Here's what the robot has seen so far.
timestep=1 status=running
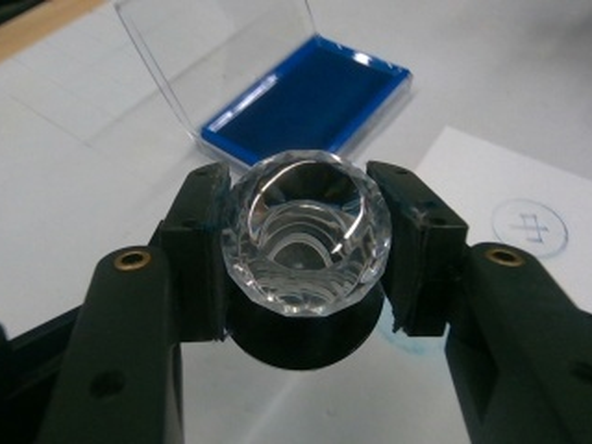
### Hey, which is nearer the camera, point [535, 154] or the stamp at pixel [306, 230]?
Checking point [535, 154] against the stamp at pixel [306, 230], the one with less depth is the stamp at pixel [306, 230].

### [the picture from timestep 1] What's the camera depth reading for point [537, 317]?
Measured from the camera, point [537, 317] is 6.4 cm away.

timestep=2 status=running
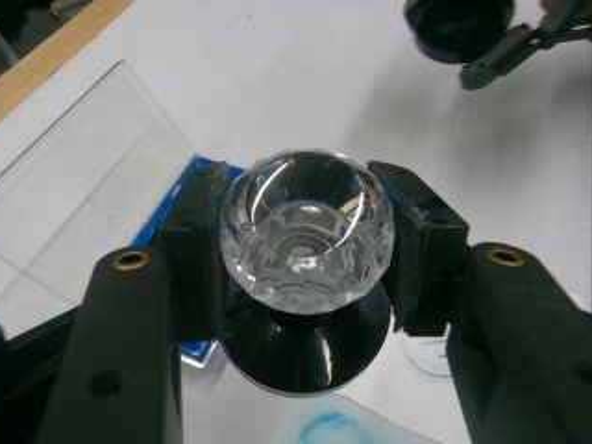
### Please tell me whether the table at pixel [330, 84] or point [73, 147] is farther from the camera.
When the table at pixel [330, 84] and point [73, 147] are compared by camera distance, the farther is the table at pixel [330, 84].

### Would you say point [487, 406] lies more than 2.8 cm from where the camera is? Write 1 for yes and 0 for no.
1

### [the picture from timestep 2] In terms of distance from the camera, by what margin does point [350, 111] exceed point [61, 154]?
Along the optical axis, point [350, 111] is offset behind point [61, 154] by 11.5 cm.

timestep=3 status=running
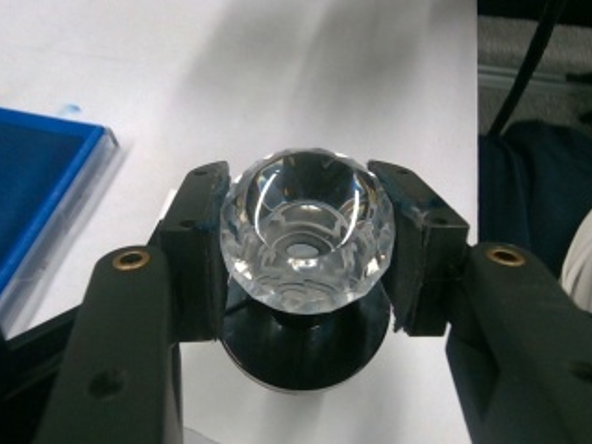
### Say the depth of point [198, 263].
Point [198, 263] is at a depth of 7.7 cm.

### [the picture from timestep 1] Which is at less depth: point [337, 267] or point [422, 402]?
Of point [337, 267] and point [422, 402], nearest the camera position is point [337, 267].

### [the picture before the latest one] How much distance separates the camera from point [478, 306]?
The distance between the camera and point [478, 306] comes out to 7.2 cm.

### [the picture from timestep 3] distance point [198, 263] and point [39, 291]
The distance separating point [198, 263] and point [39, 291] is roughly 13.5 cm.

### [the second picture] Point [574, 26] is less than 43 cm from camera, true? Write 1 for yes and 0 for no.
1

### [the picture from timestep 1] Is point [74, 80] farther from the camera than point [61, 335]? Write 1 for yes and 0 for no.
1

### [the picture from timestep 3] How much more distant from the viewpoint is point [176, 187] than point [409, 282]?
The range offset of point [176, 187] beyond point [409, 282] is 11.7 cm.

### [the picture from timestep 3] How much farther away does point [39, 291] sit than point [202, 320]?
The depth offset of point [39, 291] relative to point [202, 320] is 8.9 cm.

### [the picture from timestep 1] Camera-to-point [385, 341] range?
From where the picture was taken, point [385, 341] is about 19.8 cm away.

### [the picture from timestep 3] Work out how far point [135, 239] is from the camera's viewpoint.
Point [135, 239] has a depth from the camera of 18.5 cm.

